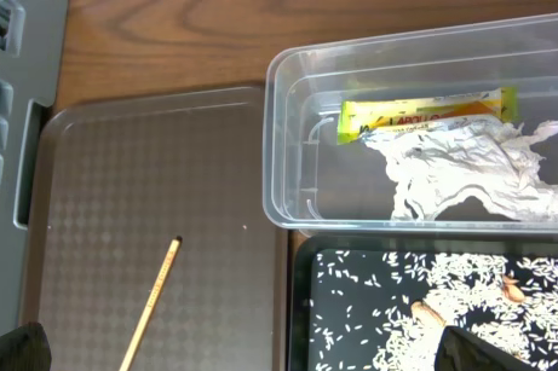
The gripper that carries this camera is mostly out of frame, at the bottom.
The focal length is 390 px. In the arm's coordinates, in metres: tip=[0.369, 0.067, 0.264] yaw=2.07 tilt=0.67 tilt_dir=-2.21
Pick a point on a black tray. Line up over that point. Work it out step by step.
Black tray: at (511, 248)
Going straight down, the gripper lands at: (333, 306)
Offset right in the picture ≈ 0.139 m
Offset up in the picture ≈ 0.048 m
Picture right, in the arm's axes = (cos(yaw), sin(yaw)) = (cos(2.07), sin(2.07)) = (-0.479, 0.878)
Picture up, in the arm's axes = (-sin(yaw), cos(yaw)) = (-0.878, -0.479)
Move = offset right × picture right + offset up × picture up = 0.139 × (-0.479, 0.878) + 0.048 × (-0.878, -0.479) = (-0.109, 0.099) m
Goal = tip + move = (0.369, 0.067) + (-0.109, 0.099) = (0.260, 0.166) m
Distance to move = √((-0.109)² + 0.099²) = 0.147 m
Lined up before moving (within 0.02 m)? 0.147 ≥ 0.02, so no
